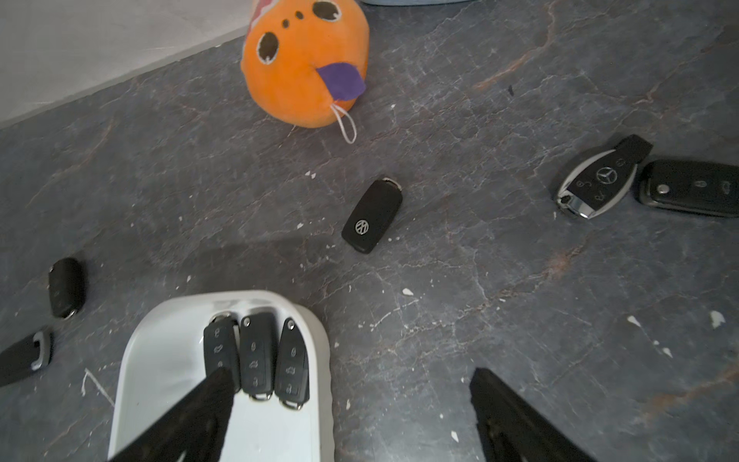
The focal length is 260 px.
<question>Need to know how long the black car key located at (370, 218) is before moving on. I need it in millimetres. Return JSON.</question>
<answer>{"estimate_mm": 69}</answer>
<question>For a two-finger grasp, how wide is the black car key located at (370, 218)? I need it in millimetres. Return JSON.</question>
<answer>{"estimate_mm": 34}</answer>
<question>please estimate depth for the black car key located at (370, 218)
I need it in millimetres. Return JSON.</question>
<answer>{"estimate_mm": 233}</answer>
